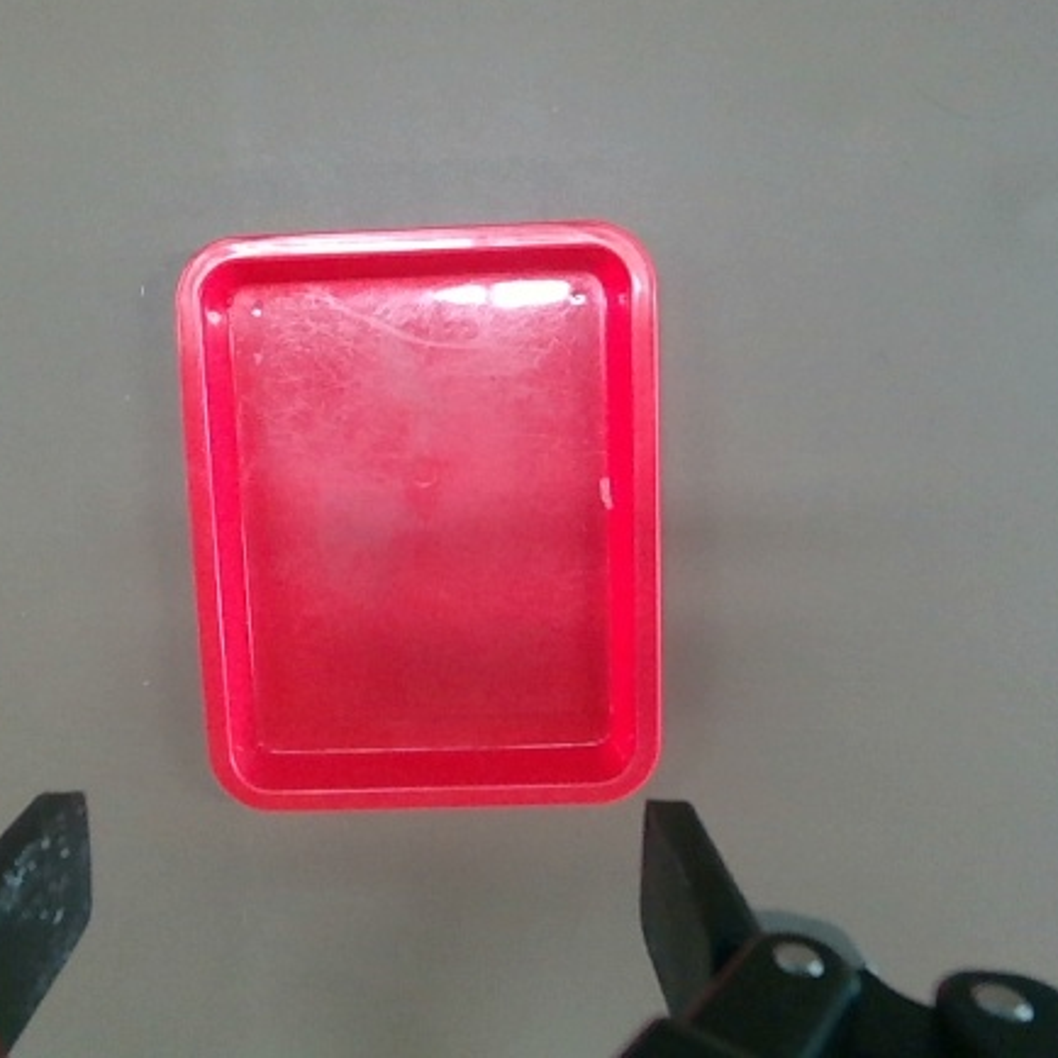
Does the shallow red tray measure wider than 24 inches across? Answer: No.
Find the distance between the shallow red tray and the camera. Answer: 21.7 inches or so.
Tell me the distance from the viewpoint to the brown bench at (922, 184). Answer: It's roughly 21.1 inches from the lens.
